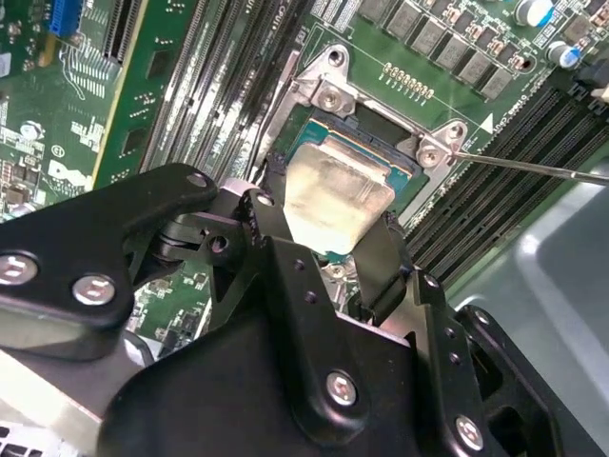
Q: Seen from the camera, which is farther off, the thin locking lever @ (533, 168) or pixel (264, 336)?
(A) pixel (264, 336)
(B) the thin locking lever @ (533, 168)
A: (B)
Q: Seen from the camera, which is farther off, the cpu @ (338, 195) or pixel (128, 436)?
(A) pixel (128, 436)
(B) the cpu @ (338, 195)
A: (B)
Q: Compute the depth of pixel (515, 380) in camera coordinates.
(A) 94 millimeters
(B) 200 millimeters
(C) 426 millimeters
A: (A)
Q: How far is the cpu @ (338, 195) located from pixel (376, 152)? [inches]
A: 0.9 inches
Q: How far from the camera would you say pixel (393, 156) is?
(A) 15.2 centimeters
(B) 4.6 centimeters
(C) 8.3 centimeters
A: (A)
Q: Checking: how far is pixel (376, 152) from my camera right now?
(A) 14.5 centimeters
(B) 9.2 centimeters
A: (A)
